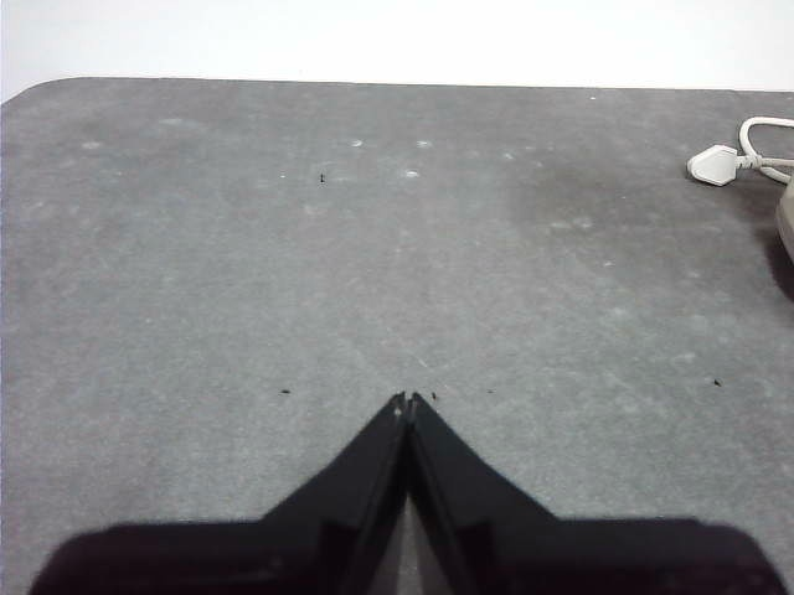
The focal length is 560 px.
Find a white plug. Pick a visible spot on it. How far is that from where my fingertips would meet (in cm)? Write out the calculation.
Where the fingertips would meet: pixel (410, 433), depth ≈ 12.3 cm
White plug: pixel (712, 166), depth ≈ 47.4 cm
Forward = object depth - fingertip depth = 47.4 - 12.3 = 35.1 cm
Right of the fingertips ≈ 25.5 cm
Down from the fingertips ≈ -14.0 cm
Total distance = sqrt(forward^2 + right^2 + down^2) = sqrt(35.1^2 + 25.5^2 + (-14.0)^2) = 45.6 cm
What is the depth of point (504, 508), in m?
0.081
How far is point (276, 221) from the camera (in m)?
0.398
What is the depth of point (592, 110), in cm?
62.6
